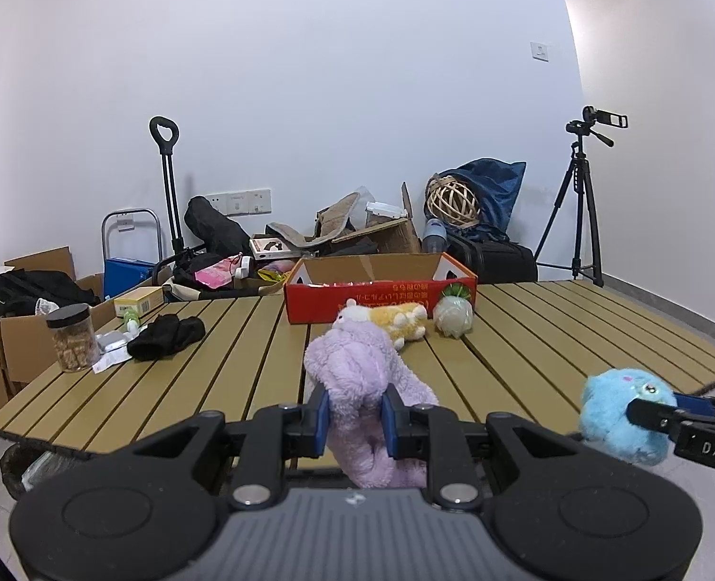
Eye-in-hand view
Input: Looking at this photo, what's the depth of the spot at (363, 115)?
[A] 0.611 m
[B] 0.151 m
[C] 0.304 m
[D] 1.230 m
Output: D
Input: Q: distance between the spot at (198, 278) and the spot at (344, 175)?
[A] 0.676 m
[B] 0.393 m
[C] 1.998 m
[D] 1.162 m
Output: A
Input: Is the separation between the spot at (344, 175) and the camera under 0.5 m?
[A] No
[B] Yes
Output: A
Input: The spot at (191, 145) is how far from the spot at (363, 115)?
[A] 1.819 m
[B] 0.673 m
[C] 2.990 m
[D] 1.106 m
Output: B
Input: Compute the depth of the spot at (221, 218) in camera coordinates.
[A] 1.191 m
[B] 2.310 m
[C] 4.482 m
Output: A
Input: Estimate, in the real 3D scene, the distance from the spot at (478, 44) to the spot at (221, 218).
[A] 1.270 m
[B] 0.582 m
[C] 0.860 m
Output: A
